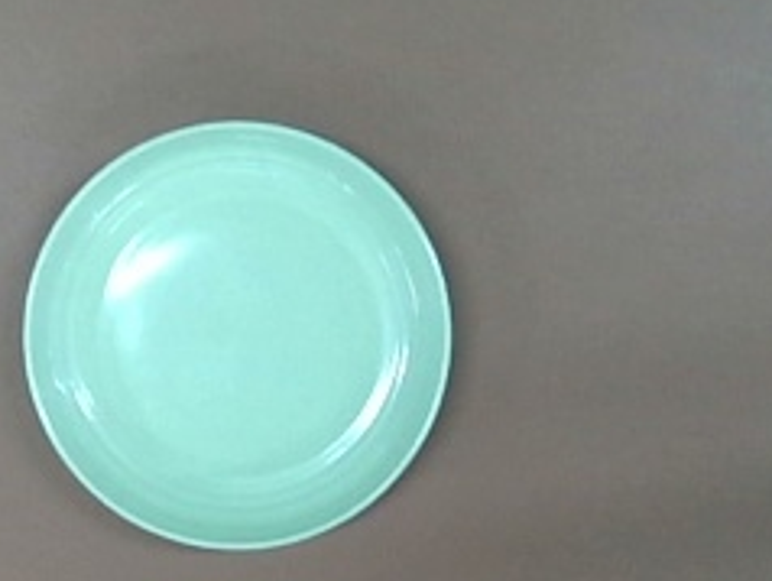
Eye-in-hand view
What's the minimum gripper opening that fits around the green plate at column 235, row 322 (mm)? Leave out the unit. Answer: 200
